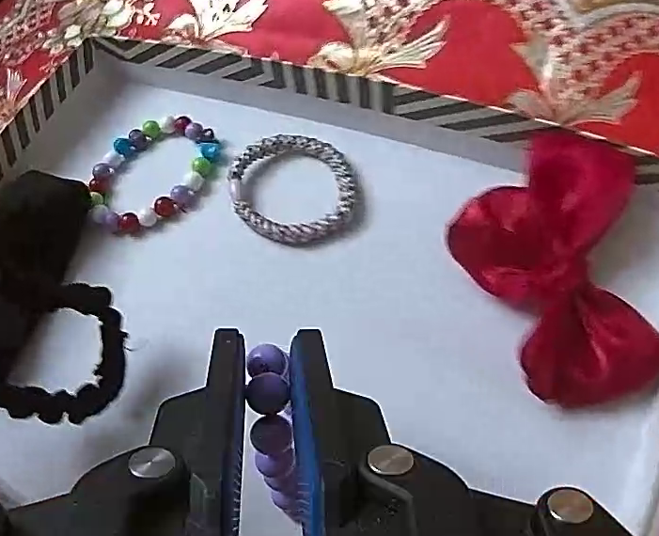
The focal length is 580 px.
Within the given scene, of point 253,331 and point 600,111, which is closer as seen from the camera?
point 253,331

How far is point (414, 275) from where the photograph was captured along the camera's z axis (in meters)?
0.24

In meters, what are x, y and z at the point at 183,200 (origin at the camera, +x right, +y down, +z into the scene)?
(-0.068, -0.031, 0.265)

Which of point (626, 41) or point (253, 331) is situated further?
point (626, 41)

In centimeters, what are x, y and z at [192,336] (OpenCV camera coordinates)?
(-5.7, 2.9, 23.8)

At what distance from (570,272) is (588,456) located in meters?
0.07

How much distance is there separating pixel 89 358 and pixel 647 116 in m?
0.29

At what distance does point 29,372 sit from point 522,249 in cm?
21.7

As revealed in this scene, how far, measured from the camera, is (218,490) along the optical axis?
78 mm

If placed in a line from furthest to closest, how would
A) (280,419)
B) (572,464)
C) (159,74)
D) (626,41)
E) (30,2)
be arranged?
(30,2) > (159,74) > (626,41) > (572,464) > (280,419)

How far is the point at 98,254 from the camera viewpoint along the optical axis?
0.858 ft

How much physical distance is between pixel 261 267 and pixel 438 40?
0.501ft

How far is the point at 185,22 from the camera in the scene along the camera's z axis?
335 mm

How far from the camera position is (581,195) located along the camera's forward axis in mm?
210

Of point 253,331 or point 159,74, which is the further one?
point 159,74

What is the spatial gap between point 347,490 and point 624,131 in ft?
0.83

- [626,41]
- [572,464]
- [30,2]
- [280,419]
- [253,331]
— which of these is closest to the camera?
[280,419]

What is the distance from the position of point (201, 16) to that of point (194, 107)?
0.08 metres

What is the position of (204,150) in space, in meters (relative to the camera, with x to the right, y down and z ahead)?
(-0.060, -0.056, 0.272)

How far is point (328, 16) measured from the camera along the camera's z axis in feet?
0.99

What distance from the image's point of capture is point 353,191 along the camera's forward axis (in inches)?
10.00

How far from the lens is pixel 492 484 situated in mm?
196

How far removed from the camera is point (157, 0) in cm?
34.5
